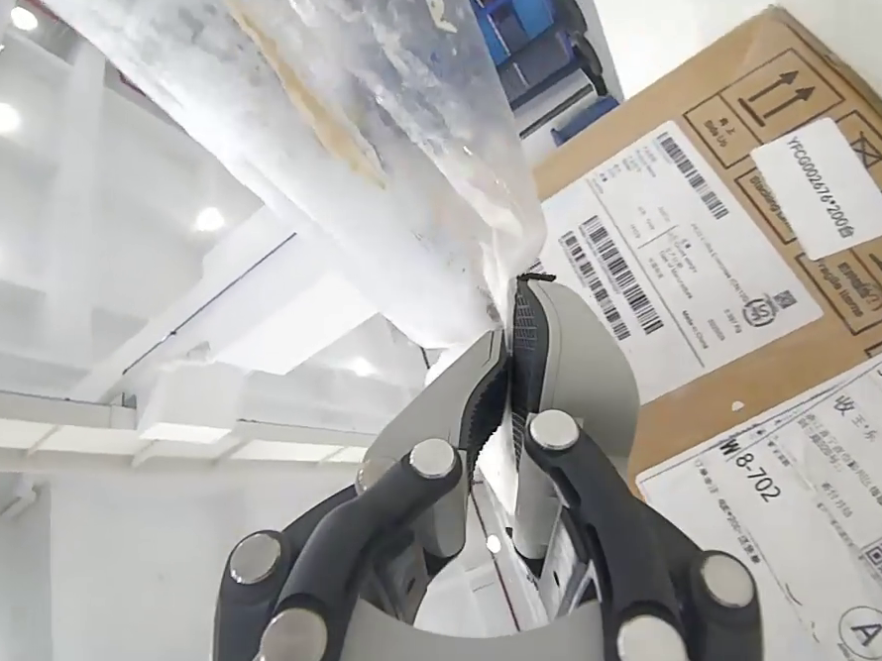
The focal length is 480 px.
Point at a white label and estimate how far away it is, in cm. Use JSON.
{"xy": [651, 236], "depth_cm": 19.4}
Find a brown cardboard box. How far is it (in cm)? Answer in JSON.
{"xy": [766, 80], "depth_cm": 18.8}
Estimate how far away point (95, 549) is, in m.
2.924
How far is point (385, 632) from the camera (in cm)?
6.2
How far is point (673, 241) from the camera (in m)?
0.190
